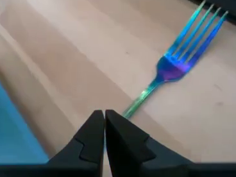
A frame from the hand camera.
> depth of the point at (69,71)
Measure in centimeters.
22.2 cm
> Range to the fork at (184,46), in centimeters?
18.3 cm
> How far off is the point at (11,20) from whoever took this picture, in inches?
10.6 in
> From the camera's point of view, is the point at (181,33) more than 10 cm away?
yes
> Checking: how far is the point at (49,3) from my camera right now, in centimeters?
24.9 cm
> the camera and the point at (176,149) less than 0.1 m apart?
no
